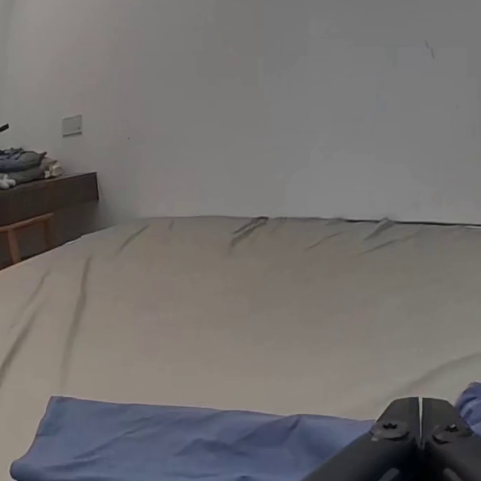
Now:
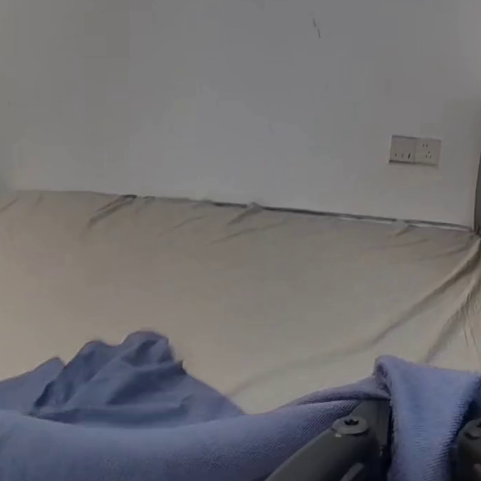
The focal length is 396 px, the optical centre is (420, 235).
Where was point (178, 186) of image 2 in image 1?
[308, 207]
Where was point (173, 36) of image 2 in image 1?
[289, 67]
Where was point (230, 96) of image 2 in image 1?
[352, 120]
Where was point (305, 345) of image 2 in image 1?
[475, 341]
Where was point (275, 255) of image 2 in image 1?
[420, 264]
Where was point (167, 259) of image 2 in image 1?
[318, 272]
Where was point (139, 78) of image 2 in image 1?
[260, 108]
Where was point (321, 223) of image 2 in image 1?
[452, 233]
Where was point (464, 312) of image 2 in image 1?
out of view
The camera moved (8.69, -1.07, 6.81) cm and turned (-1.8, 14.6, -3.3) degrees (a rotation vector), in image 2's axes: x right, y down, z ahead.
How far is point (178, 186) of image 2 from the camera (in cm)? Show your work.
Match in image 1: (308, 207)
Lens distortion: too large to triangulate
Estimated depth ≈ 123.1 cm
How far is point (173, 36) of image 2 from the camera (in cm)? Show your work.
Match in image 1: (289, 67)
Lens distortion: too large to triangulate
Estimated depth ≈ 108.6 cm
